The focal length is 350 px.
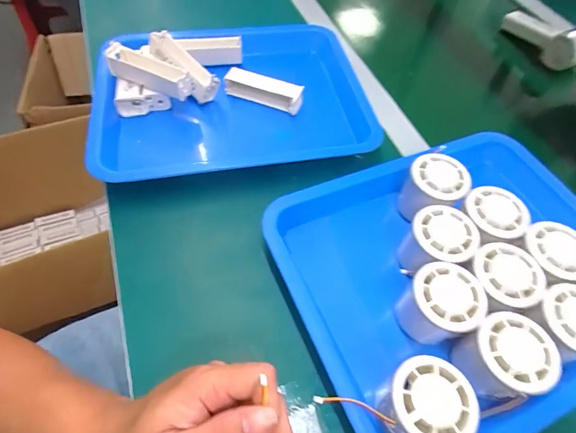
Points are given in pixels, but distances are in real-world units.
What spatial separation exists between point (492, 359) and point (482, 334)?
0.018m

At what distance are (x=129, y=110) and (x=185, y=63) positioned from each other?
93mm

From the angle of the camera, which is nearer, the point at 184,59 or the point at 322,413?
the point at 322,413

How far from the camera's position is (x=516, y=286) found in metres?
0.296

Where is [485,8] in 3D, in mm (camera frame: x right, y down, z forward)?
(463, -487, 831)

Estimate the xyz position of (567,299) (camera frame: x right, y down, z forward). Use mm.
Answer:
(229, 68, 290)

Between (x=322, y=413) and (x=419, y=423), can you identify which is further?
(x=322, y=413)

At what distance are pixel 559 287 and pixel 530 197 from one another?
0.184 metres

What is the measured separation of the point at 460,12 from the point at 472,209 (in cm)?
76.3

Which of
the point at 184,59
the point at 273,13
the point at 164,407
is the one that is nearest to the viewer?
the point at 164,407

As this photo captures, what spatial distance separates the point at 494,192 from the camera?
1.129 ft

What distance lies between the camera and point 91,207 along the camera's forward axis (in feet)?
3.450

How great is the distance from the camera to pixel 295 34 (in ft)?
1.728

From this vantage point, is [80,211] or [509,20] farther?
[80,211]

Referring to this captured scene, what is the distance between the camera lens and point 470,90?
108.5 cm

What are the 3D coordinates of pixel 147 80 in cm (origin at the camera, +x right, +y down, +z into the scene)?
(-17.3, -16.7, 43.6)

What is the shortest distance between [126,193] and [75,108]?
64.2 centimetres

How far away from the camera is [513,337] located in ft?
0.892

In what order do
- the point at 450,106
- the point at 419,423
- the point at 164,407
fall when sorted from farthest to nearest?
the point at 450,106
the point at 419,423
the point at 164,407

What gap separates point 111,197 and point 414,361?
33.5cm

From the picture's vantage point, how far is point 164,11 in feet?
3.275

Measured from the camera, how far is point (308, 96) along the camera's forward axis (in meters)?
0.560

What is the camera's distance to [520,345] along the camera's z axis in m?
0.268
